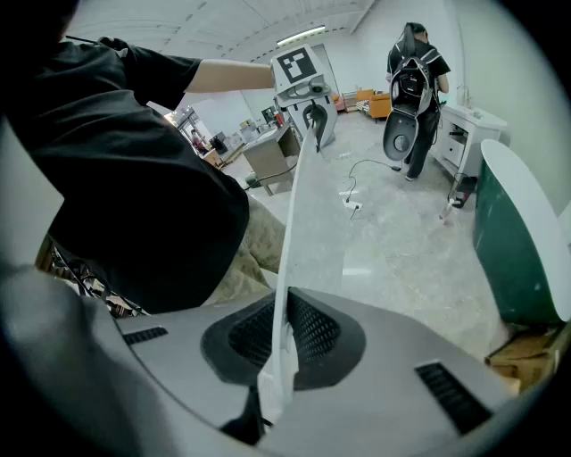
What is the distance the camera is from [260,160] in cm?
136.9

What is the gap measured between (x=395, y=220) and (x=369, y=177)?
2.024ft

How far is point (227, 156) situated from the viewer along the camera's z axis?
12.451 ft

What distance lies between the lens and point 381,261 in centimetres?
83.1

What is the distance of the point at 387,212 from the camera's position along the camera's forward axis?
1.013 m

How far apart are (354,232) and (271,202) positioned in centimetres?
106.9

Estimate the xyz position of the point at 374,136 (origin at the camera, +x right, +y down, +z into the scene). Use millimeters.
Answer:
(1461, -1504, 1809)

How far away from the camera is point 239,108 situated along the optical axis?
133.55 inches

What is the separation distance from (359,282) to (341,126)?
123.34 inches

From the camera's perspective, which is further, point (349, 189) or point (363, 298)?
point (349, 189)

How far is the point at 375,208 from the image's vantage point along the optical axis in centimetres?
108.8

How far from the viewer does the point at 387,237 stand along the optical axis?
902 mm

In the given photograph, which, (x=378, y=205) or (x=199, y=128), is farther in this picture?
(x=199, y=128)

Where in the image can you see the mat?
(311, 213)

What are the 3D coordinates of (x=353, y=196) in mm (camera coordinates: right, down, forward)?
(656, -280, 1252)

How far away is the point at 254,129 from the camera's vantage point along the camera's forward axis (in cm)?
373.6

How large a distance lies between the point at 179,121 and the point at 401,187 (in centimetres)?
679.2

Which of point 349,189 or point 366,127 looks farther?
point 366,127
